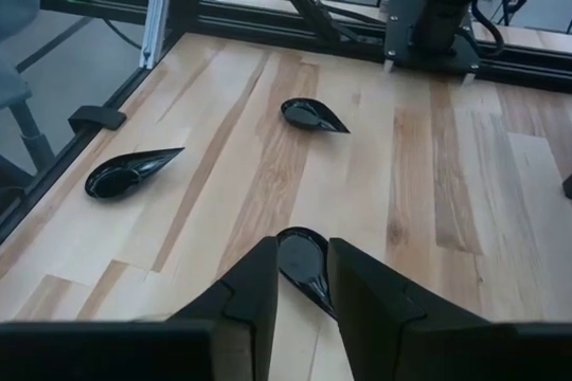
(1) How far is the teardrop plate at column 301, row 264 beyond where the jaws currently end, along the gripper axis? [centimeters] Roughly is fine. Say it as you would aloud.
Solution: Fourteen centimetres
